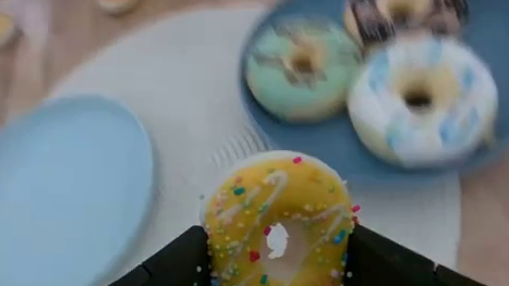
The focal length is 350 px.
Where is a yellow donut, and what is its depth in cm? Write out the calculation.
Location: (281, 188)
Endpoints: (202, 223), (345, 255)
Size in the image = sqrt((345 - 202)^2 + (255 - 223)^2) = 147 px
Physical size ≈ 3.8 cm
Depth = focal length * physical size / size in the image = 350 * 3.8 / 147 = 9.0 cm
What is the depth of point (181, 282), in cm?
6.8
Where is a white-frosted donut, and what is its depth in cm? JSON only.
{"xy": [422, 97], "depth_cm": 21.1}
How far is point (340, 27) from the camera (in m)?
0.265
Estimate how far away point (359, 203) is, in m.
0.224
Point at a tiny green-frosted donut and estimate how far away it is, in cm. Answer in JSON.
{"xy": [303, 58], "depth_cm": 24.3}
